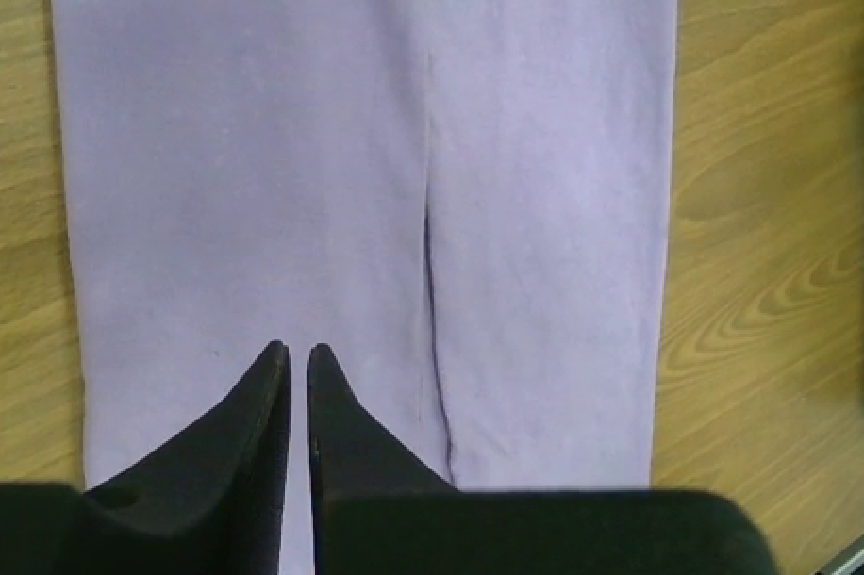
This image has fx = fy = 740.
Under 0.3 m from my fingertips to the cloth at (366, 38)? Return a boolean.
True

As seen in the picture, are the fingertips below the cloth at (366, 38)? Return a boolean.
True

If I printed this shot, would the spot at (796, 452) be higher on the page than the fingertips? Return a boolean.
False

